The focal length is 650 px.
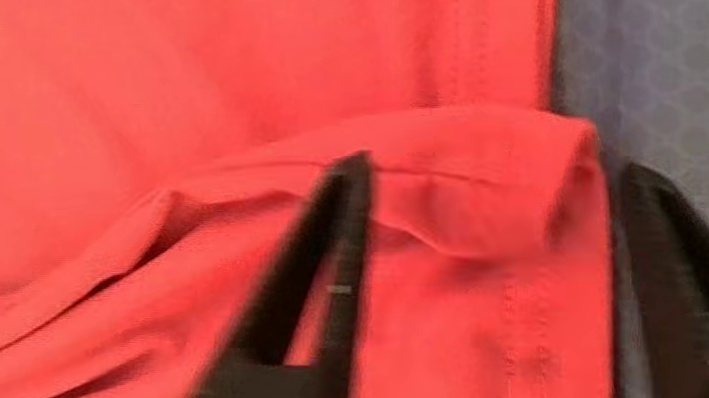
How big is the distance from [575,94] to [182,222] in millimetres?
107

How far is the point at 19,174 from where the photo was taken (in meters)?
0.212

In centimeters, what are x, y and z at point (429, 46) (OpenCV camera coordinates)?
(2.0, -4.0, 16.8)

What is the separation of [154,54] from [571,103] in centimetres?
11.6

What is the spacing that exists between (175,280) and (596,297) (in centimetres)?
10.4

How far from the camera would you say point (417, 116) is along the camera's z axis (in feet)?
0.470

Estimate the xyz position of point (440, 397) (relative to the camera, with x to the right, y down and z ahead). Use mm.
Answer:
(21, 47, 153)

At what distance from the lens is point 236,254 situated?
16.5 cm

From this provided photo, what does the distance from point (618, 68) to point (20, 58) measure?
174 millimetres

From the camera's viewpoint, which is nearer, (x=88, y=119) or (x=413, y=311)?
(x=413, y=311)

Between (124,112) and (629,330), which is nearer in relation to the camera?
(629,330)

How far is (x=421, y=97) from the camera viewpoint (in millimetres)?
168

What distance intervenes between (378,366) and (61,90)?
12.4 cm

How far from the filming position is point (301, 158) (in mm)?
154

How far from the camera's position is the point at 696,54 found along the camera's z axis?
0.151 metres

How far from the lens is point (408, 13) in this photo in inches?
6.62

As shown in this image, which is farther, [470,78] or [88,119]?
[88,119]

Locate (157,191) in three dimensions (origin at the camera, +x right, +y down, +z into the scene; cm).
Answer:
(-4.9, -0.2, 17.1)

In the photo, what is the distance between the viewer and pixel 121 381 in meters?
0.185

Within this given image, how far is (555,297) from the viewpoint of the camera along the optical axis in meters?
0.144

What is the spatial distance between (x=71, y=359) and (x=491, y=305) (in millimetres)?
114
